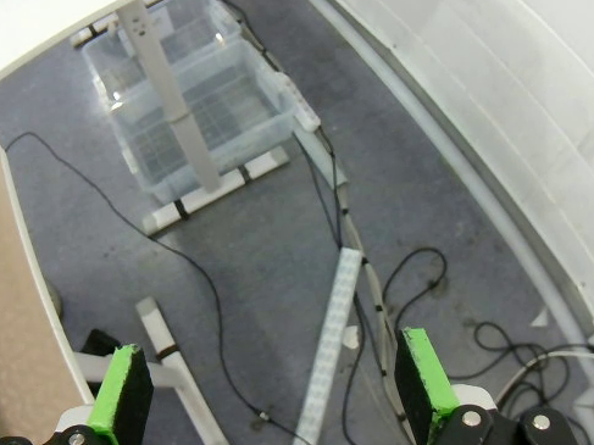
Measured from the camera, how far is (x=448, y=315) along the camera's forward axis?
120.3 centimetres

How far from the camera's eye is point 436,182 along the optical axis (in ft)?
4.42

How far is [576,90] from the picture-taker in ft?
2.64

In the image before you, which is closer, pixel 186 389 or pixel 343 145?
pixel 186 389

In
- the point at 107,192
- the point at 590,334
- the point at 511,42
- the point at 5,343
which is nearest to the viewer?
the point at 5,343

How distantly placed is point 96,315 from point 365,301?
0.81 m

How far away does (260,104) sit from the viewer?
1482 mm

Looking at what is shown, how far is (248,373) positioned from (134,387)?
1.13m

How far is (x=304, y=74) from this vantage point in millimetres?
1518

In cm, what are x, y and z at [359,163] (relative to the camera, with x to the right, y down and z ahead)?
(19.5, -18.4, 138.2)

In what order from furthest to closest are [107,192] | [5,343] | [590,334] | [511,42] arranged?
[107,192]
[590,334]
[511,42]
[5,343]

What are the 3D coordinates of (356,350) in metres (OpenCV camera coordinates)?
(0.165, 0.352, 1.183)

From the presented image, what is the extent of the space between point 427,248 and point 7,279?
112.2 centimetres

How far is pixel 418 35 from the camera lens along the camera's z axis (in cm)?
126.8

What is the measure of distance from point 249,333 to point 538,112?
3.177 feet

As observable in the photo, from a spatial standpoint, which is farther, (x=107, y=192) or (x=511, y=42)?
(x=107, y=192)

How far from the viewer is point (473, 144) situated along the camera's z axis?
4.298 ft

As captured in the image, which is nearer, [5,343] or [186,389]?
[5,343]

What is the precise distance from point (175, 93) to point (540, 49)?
0.81 meters

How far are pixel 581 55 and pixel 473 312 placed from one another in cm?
76.5

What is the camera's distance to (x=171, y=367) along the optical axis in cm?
115.9

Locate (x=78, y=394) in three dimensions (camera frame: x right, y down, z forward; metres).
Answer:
(-0.194, 0.152, 0.341)

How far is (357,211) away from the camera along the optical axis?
1.33m
